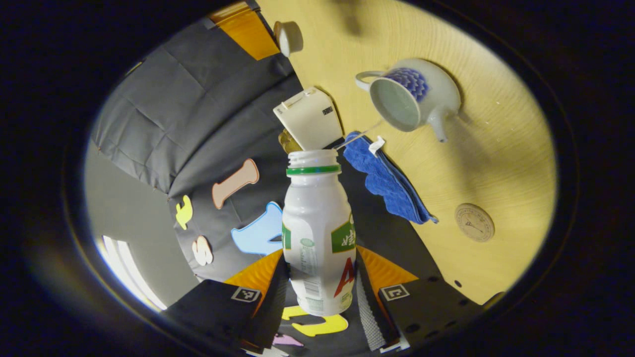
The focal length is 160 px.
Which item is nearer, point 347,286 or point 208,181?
point 347,286

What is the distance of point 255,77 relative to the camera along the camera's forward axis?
0.50 m

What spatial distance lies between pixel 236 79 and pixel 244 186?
0.53 meters

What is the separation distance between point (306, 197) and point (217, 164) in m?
0.81

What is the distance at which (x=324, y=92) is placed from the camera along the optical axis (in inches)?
16.58

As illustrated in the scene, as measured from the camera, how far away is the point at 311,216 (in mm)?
95

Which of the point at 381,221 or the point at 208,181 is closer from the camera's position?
the point at 381,221

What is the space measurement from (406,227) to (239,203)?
678mm

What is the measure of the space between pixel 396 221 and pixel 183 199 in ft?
3.85

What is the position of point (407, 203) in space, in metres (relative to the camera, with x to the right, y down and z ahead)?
(0.243, 0.070, 0.379)

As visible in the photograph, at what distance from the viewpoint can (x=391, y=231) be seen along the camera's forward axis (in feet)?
1.60

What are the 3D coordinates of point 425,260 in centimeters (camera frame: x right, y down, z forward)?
(41.5, 34.7, 42.7)

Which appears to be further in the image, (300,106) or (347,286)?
(300,106)

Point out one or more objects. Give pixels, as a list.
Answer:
- coaster (474, 223)
- water bottle (318, 233)
- open teapot (409, 99)

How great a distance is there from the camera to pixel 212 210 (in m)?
0.66

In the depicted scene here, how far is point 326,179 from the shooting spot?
99 millimetres

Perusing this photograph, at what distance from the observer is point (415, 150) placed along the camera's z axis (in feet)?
0.85

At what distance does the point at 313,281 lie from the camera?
0.10m
